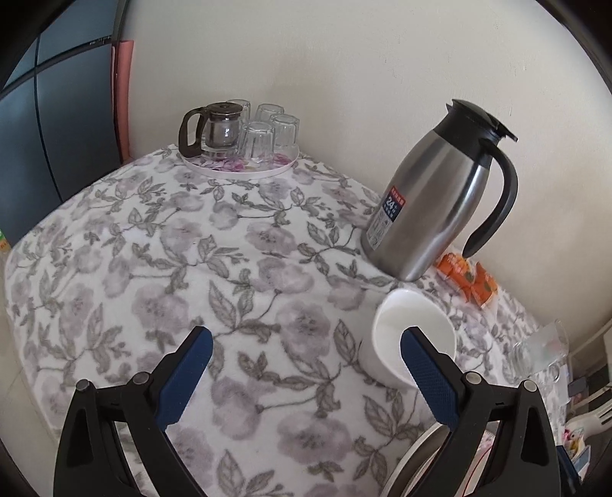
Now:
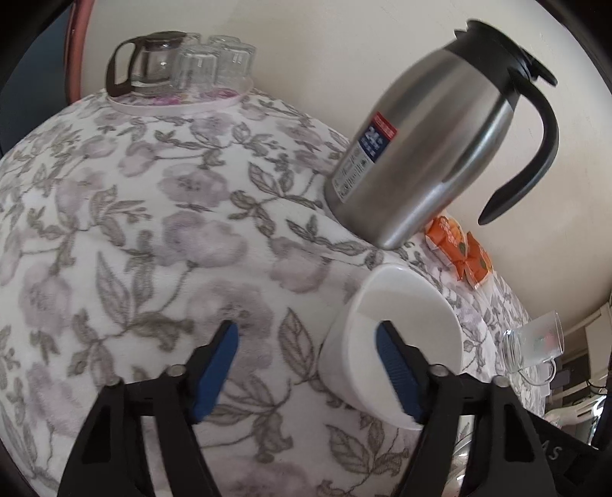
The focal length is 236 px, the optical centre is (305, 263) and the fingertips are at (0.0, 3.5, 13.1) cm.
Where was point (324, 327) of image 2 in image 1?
[362, 331]
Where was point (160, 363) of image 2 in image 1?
[258, 350]
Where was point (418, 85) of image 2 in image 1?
[418, 163]
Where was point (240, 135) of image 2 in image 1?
[297, 199]
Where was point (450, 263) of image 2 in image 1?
[458, 289]
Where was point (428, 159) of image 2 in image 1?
[428, 217]
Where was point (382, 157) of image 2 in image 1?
[398, 218]
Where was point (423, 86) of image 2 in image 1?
[421, 164]
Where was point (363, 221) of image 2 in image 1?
[389, 262]
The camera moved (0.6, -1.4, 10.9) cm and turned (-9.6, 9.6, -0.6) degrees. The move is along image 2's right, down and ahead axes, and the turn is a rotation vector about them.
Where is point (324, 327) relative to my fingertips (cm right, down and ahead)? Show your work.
Match in image 1: (362, 331)
Lens distortion: too large to triangulate
Depth by eye ≈ 18.4 cm
Right of the camera ≈ 1.5 cm
Down from the camera ≈ 5.2 cm
From the fingertips = (right, down, depth) − fingertips = (1.5, 5.2, 18.4) − (0.0, 3.5, 13.1) = (1.5, 1.7, 5.3) cm
Between the fingers? no
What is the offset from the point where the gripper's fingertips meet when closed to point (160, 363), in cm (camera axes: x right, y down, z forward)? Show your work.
Match in image 1: (258, 350)
Lens distortion: too large to triangulate
Depth by eye ≈ 12.4 cm
Right of the camera ≈ -9.6 cm
Down from the camera ≈ 6.6 cm
From the fingertips = (right, down, depth) − fingertips = (-9.6, 6.6, 12.4) − (0.0, 3.5, 13.1) = (-9.6, 3.1, -0.7) cm
Between the fingers? no
